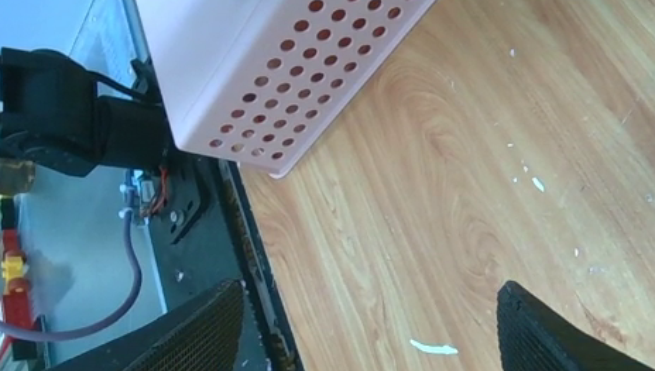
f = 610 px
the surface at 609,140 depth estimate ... 26cm
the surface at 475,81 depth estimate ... 32cm
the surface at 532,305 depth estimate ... 12cm
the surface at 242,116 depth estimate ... 39cm
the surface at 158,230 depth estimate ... 59cm
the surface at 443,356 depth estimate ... 32cm
